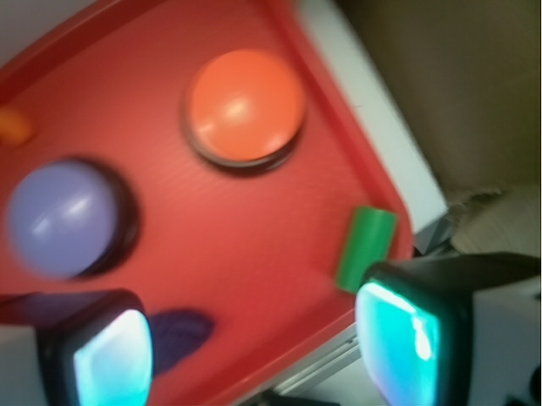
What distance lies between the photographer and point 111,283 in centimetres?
20.2

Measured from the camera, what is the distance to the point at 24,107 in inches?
7.66

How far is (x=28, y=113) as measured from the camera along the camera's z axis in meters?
0.195
